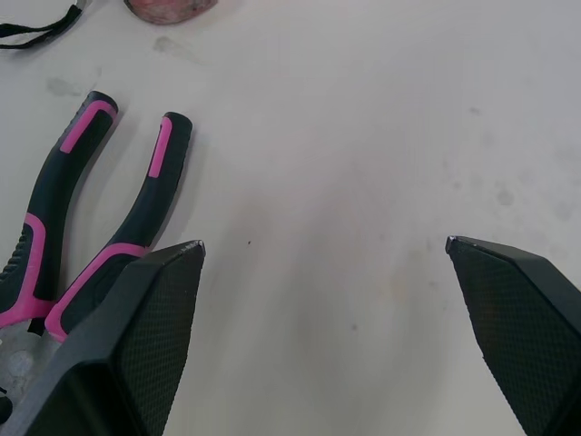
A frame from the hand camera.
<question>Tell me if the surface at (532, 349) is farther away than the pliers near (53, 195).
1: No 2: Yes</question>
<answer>1</answer>
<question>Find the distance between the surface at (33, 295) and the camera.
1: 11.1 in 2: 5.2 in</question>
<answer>2</answer>
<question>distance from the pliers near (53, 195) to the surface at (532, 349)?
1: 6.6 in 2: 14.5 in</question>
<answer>1</answer>
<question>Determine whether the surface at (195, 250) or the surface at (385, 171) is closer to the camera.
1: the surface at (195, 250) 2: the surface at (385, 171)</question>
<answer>1</answer>
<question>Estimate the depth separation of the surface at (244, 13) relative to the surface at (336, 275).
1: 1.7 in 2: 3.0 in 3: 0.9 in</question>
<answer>1</answer>
